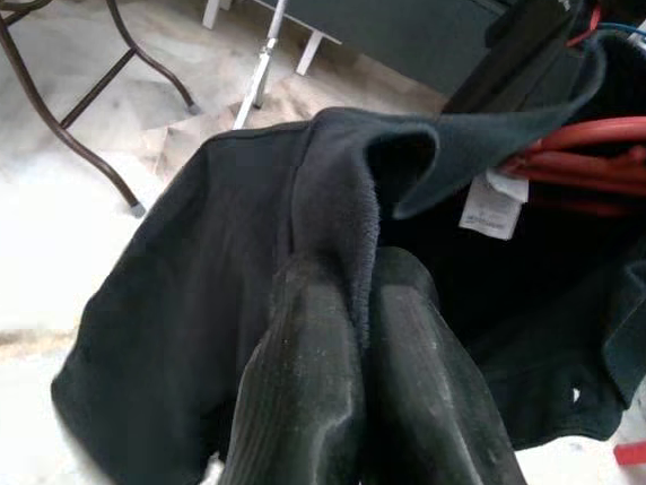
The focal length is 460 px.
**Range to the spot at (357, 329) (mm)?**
About 65mm

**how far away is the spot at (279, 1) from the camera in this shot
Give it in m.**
About 1.011m

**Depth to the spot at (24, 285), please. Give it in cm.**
About 74.6cm

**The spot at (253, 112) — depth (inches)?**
About 53.7in

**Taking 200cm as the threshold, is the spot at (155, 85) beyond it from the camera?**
No

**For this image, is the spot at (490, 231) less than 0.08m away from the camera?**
No

